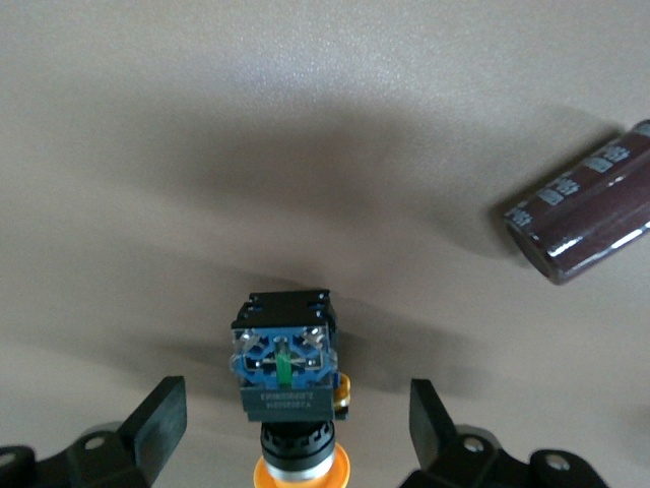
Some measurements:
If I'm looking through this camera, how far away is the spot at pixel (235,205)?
14.4 centimetres
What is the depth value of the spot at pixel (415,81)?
12.9 centimetres
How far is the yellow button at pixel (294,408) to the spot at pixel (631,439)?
15.3 centimetres
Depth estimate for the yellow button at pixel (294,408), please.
13.8 centimetres
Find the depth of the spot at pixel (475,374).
16.4 centimetres
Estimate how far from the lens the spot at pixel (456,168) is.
13.8 centimetres
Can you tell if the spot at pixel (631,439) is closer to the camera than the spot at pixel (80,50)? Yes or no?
no
